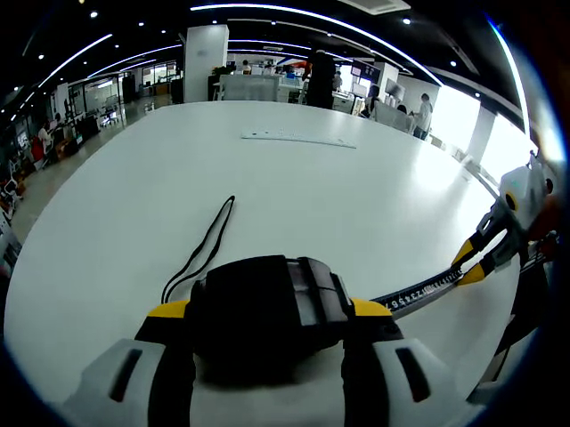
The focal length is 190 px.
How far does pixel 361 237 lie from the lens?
0.677ft

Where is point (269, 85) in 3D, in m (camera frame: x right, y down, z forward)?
(-0.067, -1.071, 1.272)

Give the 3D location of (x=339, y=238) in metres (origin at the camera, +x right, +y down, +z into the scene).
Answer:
(0.069, 0.025, 0.201)

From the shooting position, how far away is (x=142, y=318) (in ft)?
0.35

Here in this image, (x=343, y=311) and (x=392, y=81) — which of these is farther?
(x=392, y=81)

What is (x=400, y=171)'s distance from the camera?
1.295ft

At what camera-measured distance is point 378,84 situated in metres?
2.50

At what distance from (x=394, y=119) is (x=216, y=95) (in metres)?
2.50

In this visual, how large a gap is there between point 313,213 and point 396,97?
444.8 cm

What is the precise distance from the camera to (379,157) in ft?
1.42

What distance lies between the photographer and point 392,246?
20.1 cm

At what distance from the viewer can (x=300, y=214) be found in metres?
0.22

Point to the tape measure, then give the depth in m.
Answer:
(267, 285), 0.067 m

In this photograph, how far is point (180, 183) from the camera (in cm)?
24.0

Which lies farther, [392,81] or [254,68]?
[254,68]

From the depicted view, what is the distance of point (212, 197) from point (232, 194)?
27 mm

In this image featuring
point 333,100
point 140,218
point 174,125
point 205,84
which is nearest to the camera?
point 140,218

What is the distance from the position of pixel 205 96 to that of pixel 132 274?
17.430ft
